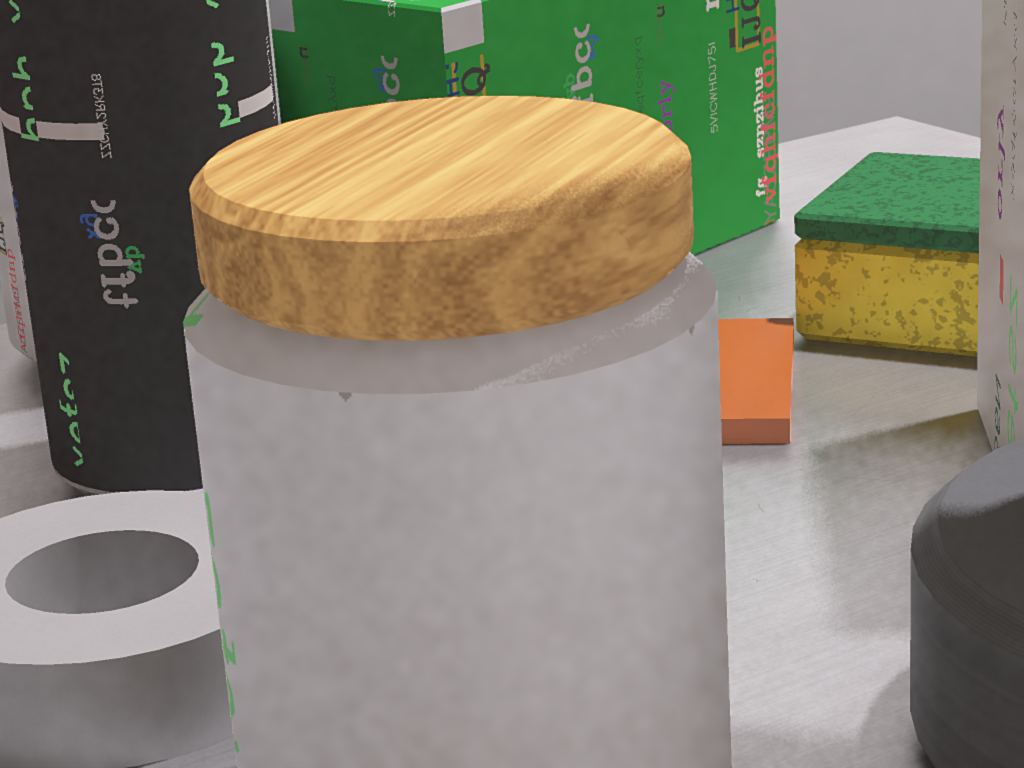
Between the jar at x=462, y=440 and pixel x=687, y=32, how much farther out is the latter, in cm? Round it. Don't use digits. Twenty-nine centimetres.
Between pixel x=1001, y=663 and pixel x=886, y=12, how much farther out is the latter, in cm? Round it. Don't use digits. Two hundred thirty-five centimetres.
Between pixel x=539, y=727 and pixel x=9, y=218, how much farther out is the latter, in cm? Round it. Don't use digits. Twenty-two centimetres.
